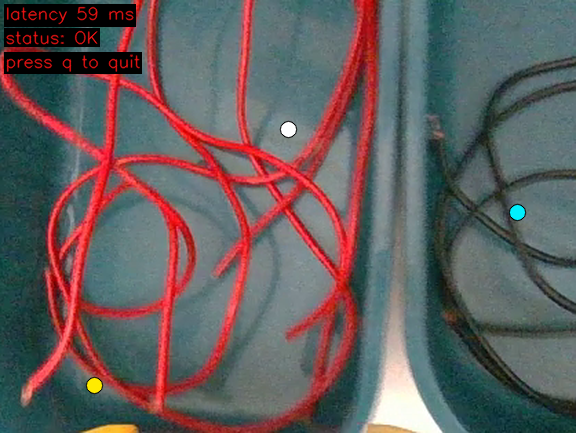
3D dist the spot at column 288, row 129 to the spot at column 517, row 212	3.7 inches
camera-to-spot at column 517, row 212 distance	8.3 inches
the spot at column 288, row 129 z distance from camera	9.1 inches
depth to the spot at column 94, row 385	9.2 inches
